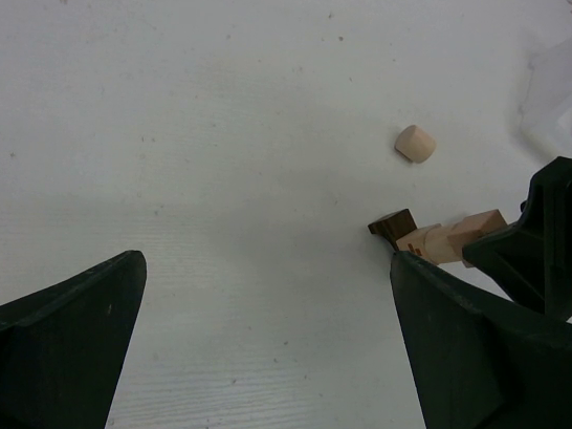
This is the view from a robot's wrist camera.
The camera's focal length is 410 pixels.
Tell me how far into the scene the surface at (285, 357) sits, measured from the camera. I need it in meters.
0.326 m
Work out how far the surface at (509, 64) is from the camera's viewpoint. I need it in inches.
21.9 in
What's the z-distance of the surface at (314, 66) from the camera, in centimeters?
40.5 cm
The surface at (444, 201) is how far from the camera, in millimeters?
442 mm
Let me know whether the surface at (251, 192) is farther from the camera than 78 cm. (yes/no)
no
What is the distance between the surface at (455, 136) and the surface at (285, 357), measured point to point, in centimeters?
32.1 cm
